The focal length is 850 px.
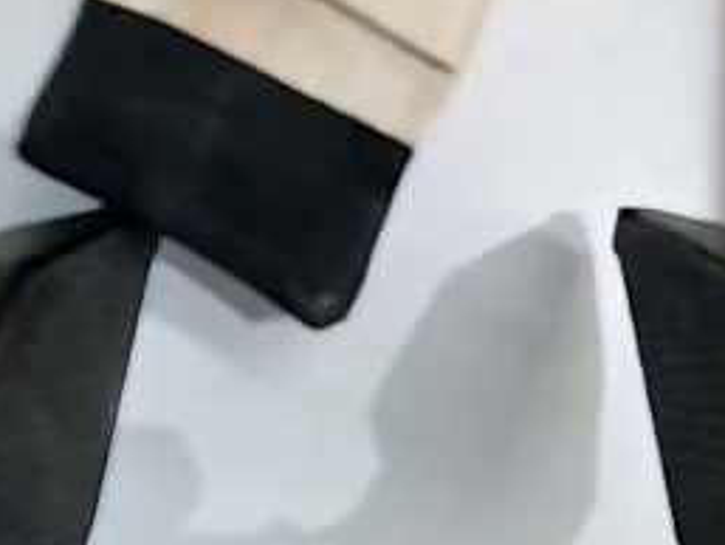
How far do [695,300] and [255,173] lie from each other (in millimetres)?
47

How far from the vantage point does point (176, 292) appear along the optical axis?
10.3 centimetres

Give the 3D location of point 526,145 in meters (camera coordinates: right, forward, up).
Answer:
(0.021, 0.108, 0.016)

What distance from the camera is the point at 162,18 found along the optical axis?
0.309 feet

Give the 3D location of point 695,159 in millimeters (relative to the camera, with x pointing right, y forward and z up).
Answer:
(43, 111, 15)

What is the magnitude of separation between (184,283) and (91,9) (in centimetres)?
3.3

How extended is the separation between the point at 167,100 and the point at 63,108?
0.038 ft

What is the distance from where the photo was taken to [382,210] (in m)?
0.097

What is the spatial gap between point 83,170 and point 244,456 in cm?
3.8

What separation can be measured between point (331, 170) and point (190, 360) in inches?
1.13

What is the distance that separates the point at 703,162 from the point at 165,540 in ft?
0.269

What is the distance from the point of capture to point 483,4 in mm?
98

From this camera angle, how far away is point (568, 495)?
0.108 metres

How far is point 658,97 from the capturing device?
111mm

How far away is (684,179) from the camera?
0.363ft

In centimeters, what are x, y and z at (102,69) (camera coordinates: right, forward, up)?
(-2.9, 9.4, 2.3)

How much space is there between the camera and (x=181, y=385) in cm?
10.3

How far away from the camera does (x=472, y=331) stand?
10.7 cm
